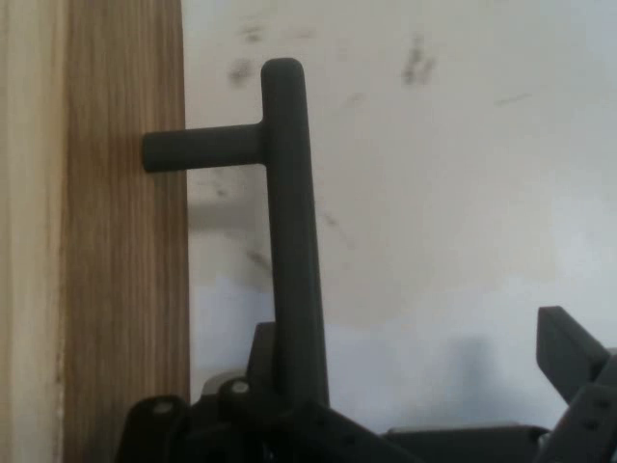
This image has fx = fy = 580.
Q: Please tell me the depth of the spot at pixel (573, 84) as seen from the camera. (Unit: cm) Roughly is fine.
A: Roughly 26 centimetres from the viewpoint.
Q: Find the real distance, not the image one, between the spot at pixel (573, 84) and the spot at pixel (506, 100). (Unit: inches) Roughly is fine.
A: Somewhere around 1 inch.
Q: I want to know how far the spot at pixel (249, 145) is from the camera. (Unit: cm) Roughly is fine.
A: Approximately 18 centimetres.
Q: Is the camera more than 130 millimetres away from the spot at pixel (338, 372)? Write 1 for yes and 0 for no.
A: 1
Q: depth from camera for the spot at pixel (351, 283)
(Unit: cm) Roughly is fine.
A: It's 25 centimetres away.
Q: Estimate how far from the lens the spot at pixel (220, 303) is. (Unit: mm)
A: Its depth is about 253 millimetres.
